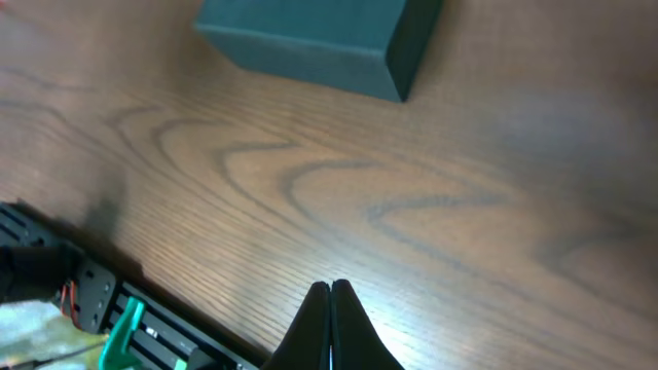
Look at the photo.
The spot at pixel x=554, y=234 lies at roughly 25.0 cm from the camera.
The distance between the camera and the spot at pixel x=392, y=335 comes out to 27.8 cm.
The estimated depth of the spot at pixel x=183, y=198 from the camera is 39.4 cm.
